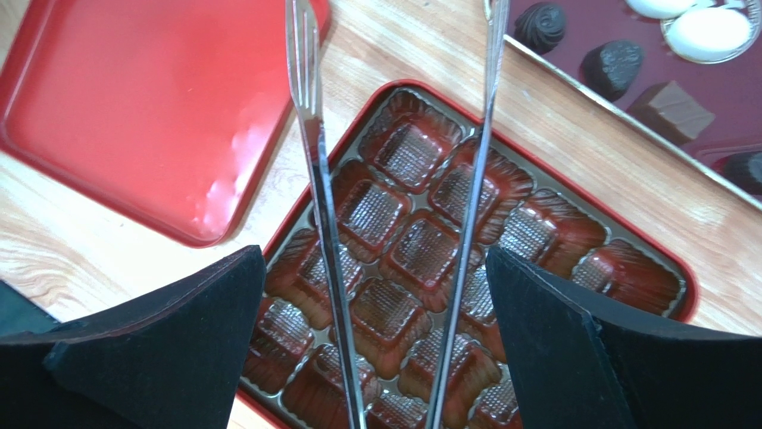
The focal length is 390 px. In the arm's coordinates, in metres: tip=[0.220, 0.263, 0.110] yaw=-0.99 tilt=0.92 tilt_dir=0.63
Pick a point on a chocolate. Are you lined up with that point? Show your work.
Chocolate: pixel (611, 66)
Going straight down, the gripper lands at: (383, 249)
Gap right in the picture ≈ 0.130 m
Gap up in the picture ≈ 0.104 m
Picture right, in the arm's axes = (cos(yaw), sin(yaw)) = (cos(-0.99), sin(-0.99)) = (0.549, -0.836)
Picture up, in the arm's axes = (-sin(yaw), cos(yaw)) = (0.836, 0.549)
Move = gap right × picture right + gap up × picture up = 0.130 × (0.549, -0.836) + 0.104 × (0.836, 0.549) = (0.158, -0.052) m
Target = tip + move = (0.220, 0.263) + (0.158, -0.052) = (0.378, 0.211) m
Distance to move = √(0.158² + (-0.052)²) = 0.166 m
Lined up (within 0.02 m)? 0.166 ≥ 0.02, so no
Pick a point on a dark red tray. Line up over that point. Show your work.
Dark red tray: pixel (580, 25)
Going straight down, the gripper lands at: (383, 249)
Gap right in the picture ≈ 0.119 m
Gap up in the picture ≈ 0.135 m
Picture right, in the arm's axes = (cos(yaw), sin(yaw)) = (cos(-0.99), sin(-0.99)) = (0.549, -0.836)
Picture up, in the arm's axes = (-sin(yaw), cos(yaw)) = (0.836, 0.549)
Move = gap right × picture right + gap up × picture up = 0.119 × (0.549, -0.836) + 0.135 × (0.836, 0.549) = (0.178, -0.025) m
Target = tip + move = (0.220, 0.263) + (0.178, -0.025) = (0.398, 0.238) m
Distance to move = √(0.178² + (-0.025)²) = 0.180 m
Lined up to begin with (within 0.02 m)? 0.180 ≥ 0.02, so no
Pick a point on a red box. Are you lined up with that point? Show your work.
Red box: pixel (545, 234)
Going straight down, the gripper lands at: (383, 249)
Gap right in the picture ≈ 0.085 m
Gap up in the picture ≈ 0.008 m
Picture right, in the arm's axes = (cos(yaw), sin(yaw)) = (cos(-0.99), sin(-0.99)) = (0.549, -0.836)
Picture up, in the arm's axes = (-sin(yaw), cos(yaw)) = (0.836, 0.549)
Move = gap right × picture right + gap up × picture up = 0.085 × (0.549, -0.836) + 0.008 × (0.836, 0.549) = (0.053, -0.067) m
Target = tip + move = (0.220, 0.263) + (0.053, -0.067) = (0.273, 0.196) m
Distance to move = √(0.053² + (-0.067)²) = 0.085 m
Lined up (within 0.02 m)? 0.085 ≥ 0.02, so no
